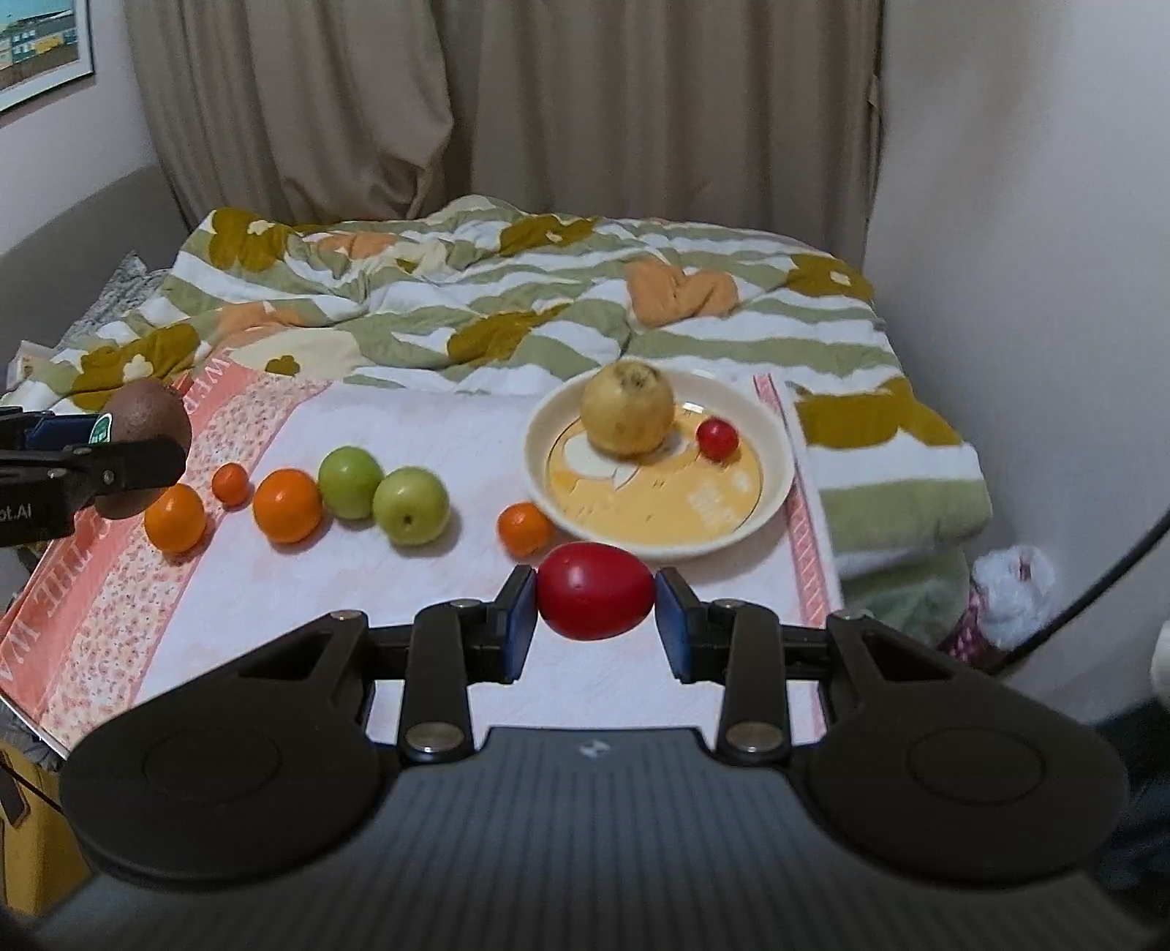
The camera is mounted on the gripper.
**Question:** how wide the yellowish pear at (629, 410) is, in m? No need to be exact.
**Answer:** About 0.07 m.

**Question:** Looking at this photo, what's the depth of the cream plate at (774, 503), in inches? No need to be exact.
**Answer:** About 14 in.

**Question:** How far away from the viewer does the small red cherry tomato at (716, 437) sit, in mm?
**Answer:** About 408 mm.

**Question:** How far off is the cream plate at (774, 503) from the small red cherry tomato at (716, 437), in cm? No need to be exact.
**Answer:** About 8 cm.

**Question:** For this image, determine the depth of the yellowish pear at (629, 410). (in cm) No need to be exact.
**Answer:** About 39 cm.

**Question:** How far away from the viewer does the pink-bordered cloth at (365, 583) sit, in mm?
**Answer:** About 345 mm.

